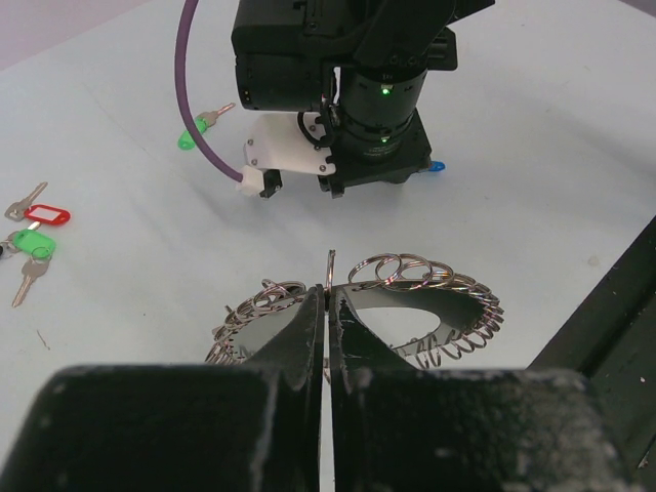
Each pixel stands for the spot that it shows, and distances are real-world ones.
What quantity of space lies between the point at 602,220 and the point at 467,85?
22.8cm

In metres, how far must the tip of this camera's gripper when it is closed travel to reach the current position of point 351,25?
0.165

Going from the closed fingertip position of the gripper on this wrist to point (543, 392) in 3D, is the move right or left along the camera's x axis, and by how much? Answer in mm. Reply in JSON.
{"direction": "right", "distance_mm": 20}

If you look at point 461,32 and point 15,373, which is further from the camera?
point 461,32

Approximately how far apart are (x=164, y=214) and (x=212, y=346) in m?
0.157

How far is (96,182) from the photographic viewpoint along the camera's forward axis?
44.0cm

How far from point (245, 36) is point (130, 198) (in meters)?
0.267

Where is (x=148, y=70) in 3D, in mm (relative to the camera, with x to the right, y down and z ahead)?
(-241, -235, 522)

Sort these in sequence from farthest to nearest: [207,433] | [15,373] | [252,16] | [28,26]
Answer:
[28,26], [15,373], [252,16], [207,433]

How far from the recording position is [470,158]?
45.4 cm

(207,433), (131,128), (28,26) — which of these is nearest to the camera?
(207,433)

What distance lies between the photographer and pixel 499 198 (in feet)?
1.409

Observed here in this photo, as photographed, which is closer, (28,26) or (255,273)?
(255,273)

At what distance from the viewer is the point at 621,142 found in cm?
46.7

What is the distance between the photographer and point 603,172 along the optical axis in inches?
17.59

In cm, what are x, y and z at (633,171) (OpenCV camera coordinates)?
(34.2, -8.8, 44.8)

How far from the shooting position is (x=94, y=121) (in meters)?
0.481

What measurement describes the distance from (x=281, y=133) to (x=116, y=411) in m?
0.308

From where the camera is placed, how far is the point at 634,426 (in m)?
0.325

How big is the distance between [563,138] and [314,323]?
1.575 ft

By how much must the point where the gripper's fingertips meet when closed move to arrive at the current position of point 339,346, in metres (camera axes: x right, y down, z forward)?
(0.004, 0.005, -0.058)

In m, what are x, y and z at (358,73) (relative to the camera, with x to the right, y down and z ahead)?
(0.016, -0.108, 0.246)

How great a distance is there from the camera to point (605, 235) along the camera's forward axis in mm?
411

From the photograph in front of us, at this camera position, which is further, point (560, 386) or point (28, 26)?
point (28, 26)

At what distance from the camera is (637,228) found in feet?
1.363

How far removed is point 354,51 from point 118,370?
231mm

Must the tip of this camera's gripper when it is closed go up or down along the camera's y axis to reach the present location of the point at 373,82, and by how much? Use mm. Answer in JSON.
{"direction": "up", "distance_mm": 120}
